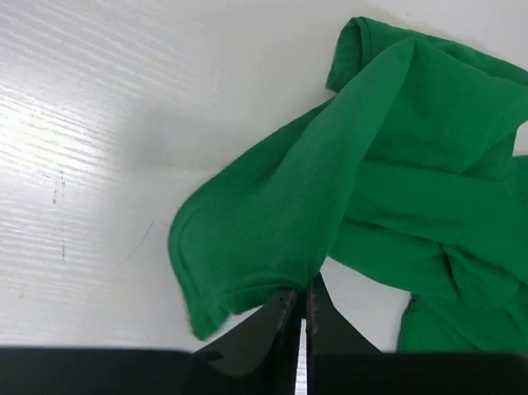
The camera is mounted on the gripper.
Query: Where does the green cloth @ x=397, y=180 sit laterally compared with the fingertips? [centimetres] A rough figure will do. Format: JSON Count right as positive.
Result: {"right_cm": 6}
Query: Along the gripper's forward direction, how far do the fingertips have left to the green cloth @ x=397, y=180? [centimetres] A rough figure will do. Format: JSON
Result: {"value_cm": 13}
